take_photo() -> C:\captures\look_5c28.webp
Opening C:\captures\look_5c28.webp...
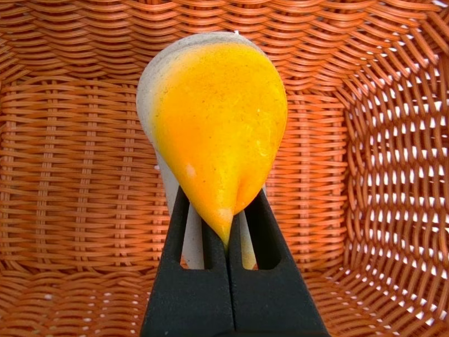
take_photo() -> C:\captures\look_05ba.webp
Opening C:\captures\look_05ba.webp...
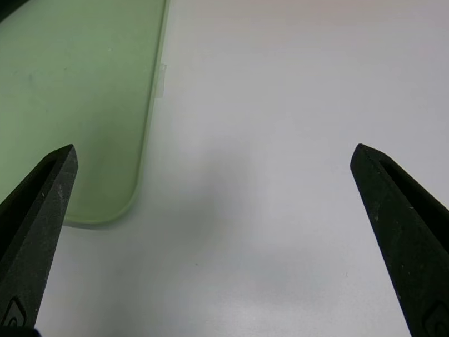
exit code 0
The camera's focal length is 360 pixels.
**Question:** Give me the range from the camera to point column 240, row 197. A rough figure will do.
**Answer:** Approximately 28 centimetres

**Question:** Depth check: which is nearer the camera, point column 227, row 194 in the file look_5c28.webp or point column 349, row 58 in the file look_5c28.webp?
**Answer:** Point column 227, row 194 in the file look_5c28.webp

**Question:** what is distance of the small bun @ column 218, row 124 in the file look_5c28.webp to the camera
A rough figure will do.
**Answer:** Approximately 9 centimetres

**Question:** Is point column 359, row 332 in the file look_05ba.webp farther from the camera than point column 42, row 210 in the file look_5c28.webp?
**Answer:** Yes

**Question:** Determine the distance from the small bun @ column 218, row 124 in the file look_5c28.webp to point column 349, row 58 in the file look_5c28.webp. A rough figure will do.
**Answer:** Approximately 16 centimetres

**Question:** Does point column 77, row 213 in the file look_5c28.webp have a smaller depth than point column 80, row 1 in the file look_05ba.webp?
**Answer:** Yes

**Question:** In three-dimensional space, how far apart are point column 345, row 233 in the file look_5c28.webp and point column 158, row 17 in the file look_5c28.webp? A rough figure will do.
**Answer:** Approximately 18 centimetres

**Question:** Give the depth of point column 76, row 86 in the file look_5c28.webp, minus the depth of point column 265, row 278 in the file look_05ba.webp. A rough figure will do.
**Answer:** -4 centimetres

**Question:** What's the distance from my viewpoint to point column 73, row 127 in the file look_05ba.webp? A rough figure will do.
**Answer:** Approximately 28 centimetres

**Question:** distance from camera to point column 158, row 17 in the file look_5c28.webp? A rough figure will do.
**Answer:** Approximately 18 centimetres

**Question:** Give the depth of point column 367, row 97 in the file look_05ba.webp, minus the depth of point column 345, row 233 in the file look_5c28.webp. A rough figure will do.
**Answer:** 6 centimetres

